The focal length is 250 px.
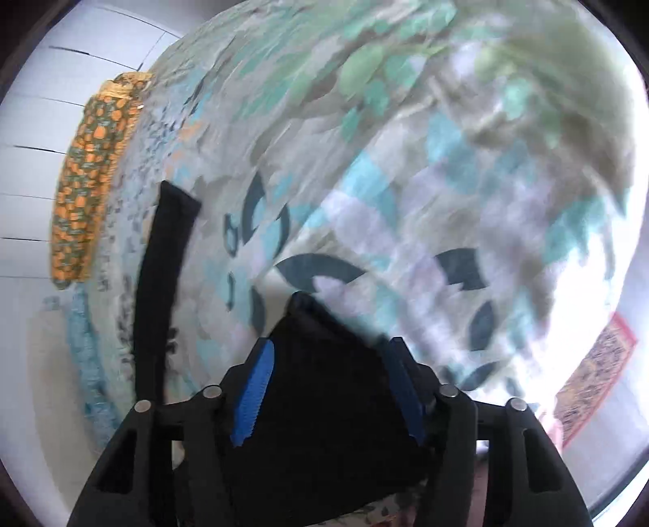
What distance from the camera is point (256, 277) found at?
0.18 meters

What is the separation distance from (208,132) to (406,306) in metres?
0.29

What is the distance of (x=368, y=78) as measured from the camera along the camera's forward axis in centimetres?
13.4

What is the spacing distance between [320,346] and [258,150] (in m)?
0.17

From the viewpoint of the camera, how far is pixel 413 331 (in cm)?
12.0

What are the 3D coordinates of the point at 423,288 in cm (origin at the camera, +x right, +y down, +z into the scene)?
(4.8, 0.5, 11.8)

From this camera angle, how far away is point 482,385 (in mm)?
98

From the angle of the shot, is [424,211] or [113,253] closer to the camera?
[424,211]

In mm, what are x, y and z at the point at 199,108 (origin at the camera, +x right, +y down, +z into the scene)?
(-187, -249, 266)

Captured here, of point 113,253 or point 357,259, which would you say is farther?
point 113,253

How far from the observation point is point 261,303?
17.7 centimetres

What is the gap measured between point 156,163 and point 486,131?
0.47 m

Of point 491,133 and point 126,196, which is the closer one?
point 491,133

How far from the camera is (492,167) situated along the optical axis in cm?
9.8

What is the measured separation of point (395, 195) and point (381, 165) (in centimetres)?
2.1

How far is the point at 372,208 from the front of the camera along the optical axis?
0.442ft

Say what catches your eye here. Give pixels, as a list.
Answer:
- pants (325, 405)

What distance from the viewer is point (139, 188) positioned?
0.37 metres
